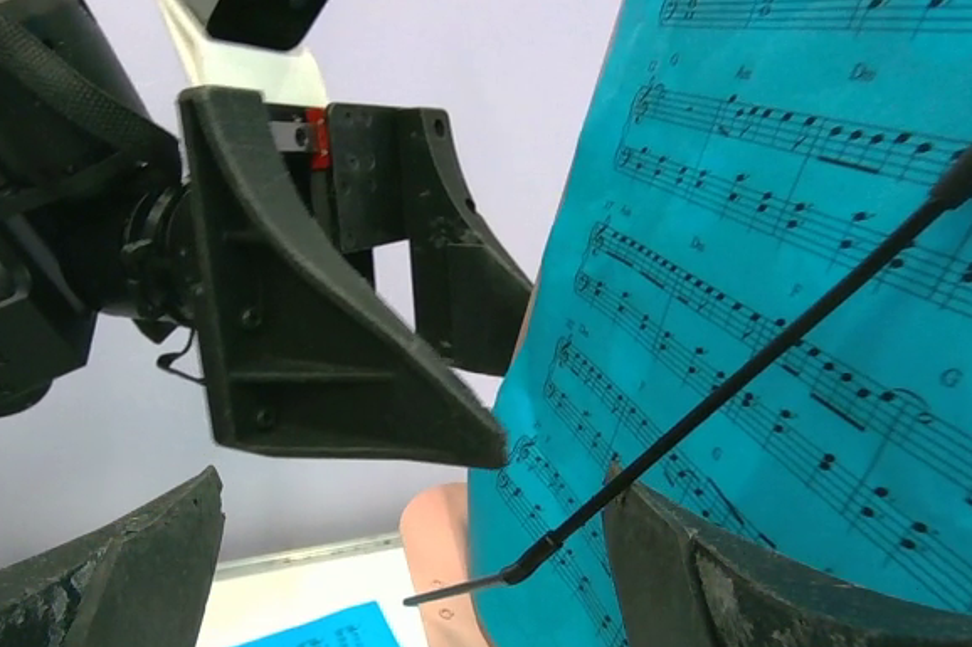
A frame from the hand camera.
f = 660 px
From the end effector fingertips to the sheet at (764, 131) it is 0.11 m.
